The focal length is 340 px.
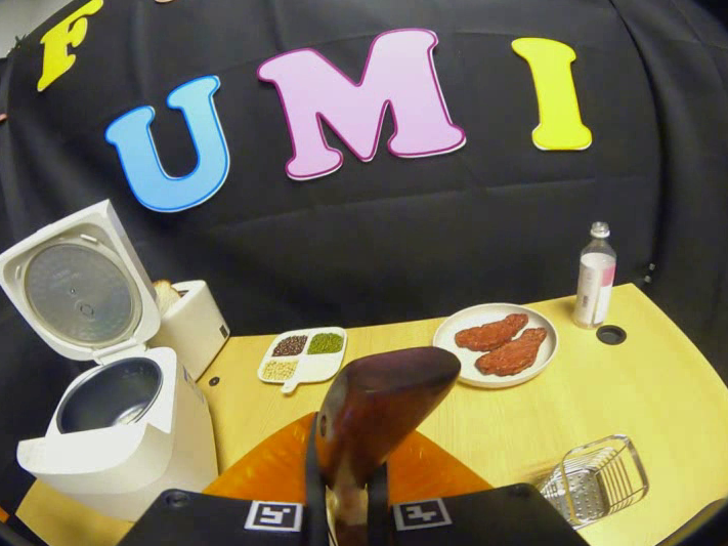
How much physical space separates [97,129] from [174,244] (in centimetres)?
38.7

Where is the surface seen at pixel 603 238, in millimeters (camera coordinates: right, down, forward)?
(372, -59, 407)

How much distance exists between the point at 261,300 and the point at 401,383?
2.357 ft

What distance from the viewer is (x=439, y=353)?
0.078m

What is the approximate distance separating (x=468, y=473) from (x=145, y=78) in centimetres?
83.4

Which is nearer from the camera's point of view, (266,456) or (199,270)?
(266,456)

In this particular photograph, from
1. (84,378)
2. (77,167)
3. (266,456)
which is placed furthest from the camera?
(77,167)

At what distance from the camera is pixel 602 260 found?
41.2 centimetres

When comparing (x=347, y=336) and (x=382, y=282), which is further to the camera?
(x=382, y=282)

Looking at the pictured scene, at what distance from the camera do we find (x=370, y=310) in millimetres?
750

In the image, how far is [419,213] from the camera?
2.129 ft

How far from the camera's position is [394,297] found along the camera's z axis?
0.733 metres

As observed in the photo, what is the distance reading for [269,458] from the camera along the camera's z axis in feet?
0.299

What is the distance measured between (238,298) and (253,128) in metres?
0.436

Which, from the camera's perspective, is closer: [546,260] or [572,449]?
[572,449]

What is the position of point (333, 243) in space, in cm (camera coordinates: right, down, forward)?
(-6.3, -7.0, 68.0)

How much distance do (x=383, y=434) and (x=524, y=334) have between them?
1.617 feet

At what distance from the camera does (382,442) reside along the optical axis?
7.4 centimetres

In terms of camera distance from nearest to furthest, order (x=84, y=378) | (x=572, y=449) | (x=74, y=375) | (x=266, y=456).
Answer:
(x=266, y=456) < (x=572, y=449) < (x=84, y=378) < (x=74, y=375)

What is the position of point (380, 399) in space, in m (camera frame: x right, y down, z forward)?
(0.004, 0.030, 0.066)

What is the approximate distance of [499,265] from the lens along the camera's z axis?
69.0cm

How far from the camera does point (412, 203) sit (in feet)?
2.100

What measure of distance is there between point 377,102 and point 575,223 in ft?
1.729
